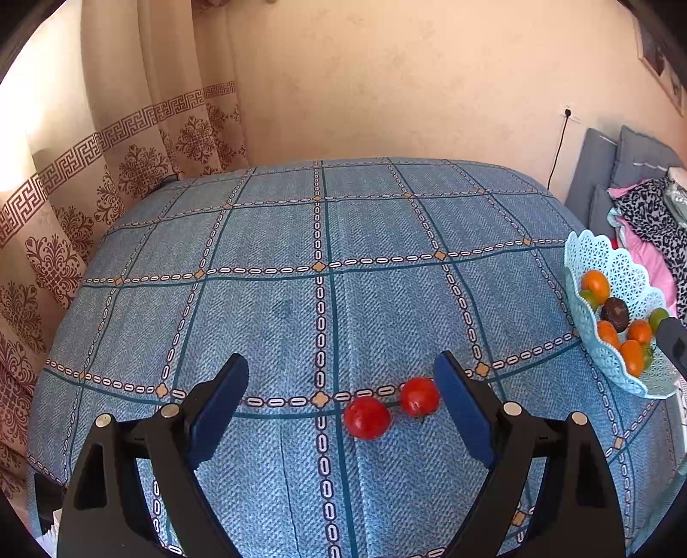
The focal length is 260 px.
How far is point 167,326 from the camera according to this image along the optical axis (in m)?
0.207

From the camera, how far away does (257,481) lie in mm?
129

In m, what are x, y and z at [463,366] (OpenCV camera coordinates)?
(0.094, 0.064, 0.181)

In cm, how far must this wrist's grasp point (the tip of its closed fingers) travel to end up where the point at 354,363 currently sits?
6.4

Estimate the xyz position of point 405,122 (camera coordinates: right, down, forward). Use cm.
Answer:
(25.7, -64.4, 89.4)

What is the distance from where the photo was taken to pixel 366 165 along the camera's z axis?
430 mm

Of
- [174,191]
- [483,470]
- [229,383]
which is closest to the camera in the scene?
[229,383]

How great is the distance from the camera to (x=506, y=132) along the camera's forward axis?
86.8 centimetres

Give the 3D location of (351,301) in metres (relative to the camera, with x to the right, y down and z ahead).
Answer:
(0.009, 0.016, 0.228)

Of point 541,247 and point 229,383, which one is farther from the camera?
point 541,247

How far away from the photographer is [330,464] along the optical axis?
0.139m

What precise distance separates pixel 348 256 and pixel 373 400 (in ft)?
0.495

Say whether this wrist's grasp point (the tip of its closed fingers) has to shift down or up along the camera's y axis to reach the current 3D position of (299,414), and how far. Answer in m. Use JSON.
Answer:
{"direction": "down", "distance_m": 0.055}

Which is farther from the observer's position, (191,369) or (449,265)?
(449,265)

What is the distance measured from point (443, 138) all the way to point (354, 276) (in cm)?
100.5

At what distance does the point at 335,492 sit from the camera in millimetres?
126

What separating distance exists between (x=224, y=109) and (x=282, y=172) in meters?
0.667

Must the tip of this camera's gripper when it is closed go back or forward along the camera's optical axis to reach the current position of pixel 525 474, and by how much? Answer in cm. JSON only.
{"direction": "back", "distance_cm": 9.0}

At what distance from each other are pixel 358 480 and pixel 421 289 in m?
0.169

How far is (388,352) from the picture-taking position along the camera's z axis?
195 millimetres

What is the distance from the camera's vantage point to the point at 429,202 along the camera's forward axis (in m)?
0.333

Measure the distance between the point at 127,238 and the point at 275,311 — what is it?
0.952 ft

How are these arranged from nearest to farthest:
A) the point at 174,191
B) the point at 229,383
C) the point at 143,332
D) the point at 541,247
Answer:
the point at 229,383
the point at 143,332
the point at 541,247
the point at 174,191

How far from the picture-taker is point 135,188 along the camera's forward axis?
17.25 inches

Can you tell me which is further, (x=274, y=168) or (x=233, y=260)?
(x=274, y=168)

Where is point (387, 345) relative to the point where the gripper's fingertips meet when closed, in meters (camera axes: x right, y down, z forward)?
(0.036, 0.013, 0.068)

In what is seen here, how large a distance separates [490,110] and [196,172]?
114.7cm
